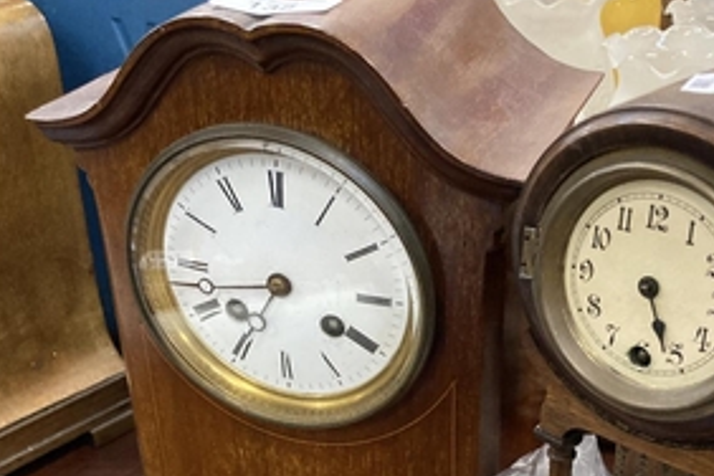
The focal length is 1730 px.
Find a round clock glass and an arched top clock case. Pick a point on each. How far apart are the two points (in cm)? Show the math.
Round clock glass: pixel (279, 277), depth ≈ 74.4 cm
Arched top clock case: pixel (269, 186), depth ≈ 72.7 cm
Offset across the image ≈ 3.7 cm
Depth offset = 74.4 - 72.7 = 1.7 cm
Distance = √(offset across the image² + depth offset²) = √(3.7² + 1.7²) = 4.1 cm
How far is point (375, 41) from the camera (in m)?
0.687
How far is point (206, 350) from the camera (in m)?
0.783
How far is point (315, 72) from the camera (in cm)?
69.7
